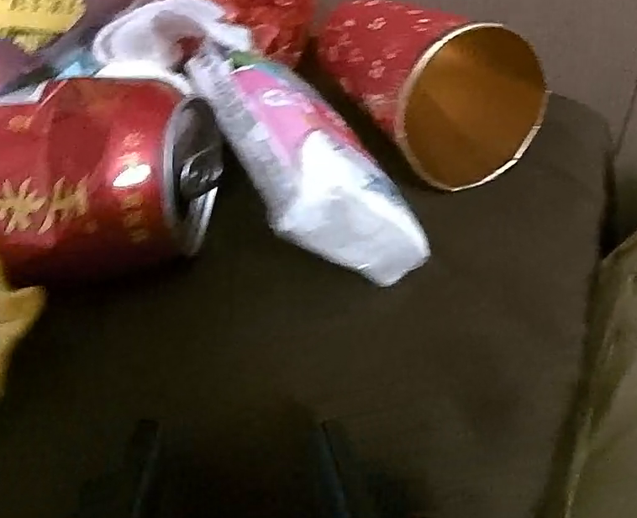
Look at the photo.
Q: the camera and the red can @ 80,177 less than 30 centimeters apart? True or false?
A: True
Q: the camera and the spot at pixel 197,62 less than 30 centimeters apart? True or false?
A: True
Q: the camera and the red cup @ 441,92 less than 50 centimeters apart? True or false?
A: True
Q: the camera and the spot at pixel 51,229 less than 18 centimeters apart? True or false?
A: True
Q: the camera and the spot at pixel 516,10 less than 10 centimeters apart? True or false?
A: False
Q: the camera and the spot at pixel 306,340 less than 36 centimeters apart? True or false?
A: True
